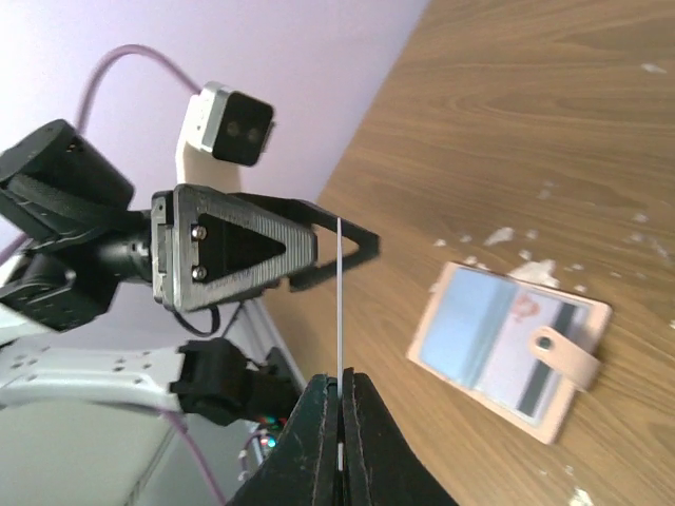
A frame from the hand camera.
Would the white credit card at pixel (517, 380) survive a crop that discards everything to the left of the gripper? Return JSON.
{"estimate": "yes"}
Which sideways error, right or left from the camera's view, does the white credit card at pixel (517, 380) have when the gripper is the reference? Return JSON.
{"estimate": "right"}
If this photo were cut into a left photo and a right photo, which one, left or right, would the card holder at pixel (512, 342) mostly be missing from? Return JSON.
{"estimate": "left"}
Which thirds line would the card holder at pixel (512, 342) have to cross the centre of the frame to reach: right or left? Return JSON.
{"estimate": "left"}
